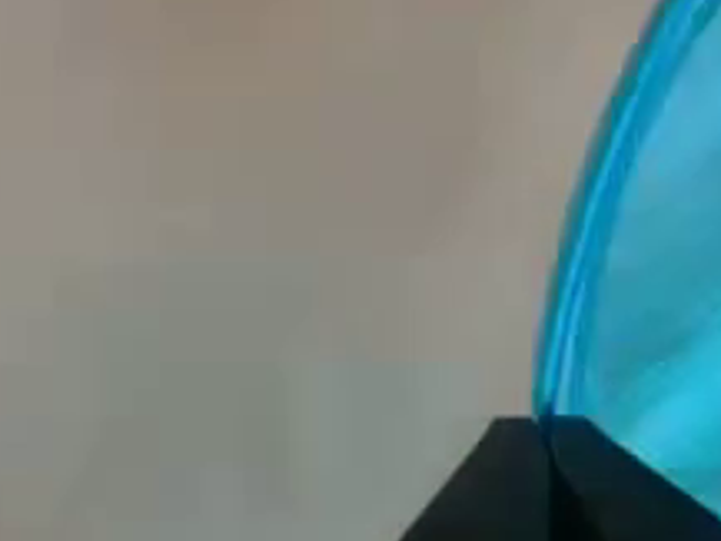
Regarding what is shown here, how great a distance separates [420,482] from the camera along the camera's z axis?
23.2 cm

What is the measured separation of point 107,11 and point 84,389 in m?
0.073

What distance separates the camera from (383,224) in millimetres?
239

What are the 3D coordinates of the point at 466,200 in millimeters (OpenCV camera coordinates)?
(26, -16, 254)

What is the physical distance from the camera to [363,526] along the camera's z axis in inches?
8.77

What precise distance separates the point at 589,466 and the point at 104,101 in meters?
0.144

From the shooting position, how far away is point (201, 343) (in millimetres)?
210

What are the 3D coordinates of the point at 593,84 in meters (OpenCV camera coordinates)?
(0.062, -0.050, 0.285)

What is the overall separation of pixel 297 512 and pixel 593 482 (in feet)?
0.441

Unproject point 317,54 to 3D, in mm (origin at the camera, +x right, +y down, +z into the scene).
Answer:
(-9, -47, 238)

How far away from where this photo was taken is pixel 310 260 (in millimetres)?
227

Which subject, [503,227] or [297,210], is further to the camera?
[503,227]

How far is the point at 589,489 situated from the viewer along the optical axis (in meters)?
0.086

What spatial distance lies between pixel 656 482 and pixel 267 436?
135 mm

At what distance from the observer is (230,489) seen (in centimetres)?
20.8

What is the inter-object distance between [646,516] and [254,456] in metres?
0.139

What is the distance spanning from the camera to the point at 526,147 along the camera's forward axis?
268 mm

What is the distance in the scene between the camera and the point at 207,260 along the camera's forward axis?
0.214 meters

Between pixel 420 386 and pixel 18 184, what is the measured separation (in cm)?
9.4
